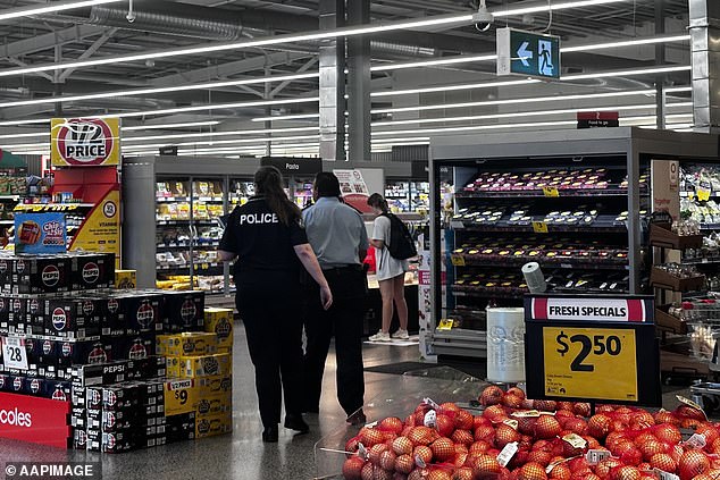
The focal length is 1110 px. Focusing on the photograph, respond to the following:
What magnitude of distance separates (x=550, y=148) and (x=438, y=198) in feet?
3.54

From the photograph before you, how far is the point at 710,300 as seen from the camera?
8.16 meters

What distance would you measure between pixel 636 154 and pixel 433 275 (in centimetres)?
186

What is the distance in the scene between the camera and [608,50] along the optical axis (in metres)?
24.0

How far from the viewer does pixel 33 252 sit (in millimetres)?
7328

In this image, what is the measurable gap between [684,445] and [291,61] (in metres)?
21.0

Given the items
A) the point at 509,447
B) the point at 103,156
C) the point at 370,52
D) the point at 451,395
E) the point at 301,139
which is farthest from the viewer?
the point at 301,139

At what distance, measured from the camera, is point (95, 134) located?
12695mm

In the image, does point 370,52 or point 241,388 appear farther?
point 370,52

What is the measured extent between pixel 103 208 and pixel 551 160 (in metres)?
6.33

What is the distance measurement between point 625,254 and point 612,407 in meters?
4.05

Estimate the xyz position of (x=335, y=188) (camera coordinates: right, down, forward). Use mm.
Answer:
(-161, -336, 7297)

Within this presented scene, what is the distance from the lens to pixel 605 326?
3.77 m

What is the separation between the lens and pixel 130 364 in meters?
6.72

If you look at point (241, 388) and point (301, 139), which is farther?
point (301, 139)

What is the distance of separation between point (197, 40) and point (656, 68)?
999 cm

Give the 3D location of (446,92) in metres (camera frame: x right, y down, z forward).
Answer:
(1.89, -3.21, 24.11)

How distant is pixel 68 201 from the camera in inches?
493

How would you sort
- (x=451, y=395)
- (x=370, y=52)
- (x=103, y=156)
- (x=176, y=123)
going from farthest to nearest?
(x=176, y=123), (x=370, y=52), (x=103, y=156), (x=451, y=395)

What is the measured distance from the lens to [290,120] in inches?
1334

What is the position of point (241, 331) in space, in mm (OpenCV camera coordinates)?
(-1409, 1092, 13164)

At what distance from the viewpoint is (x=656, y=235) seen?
786 cm

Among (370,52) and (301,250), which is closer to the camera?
(301,250)
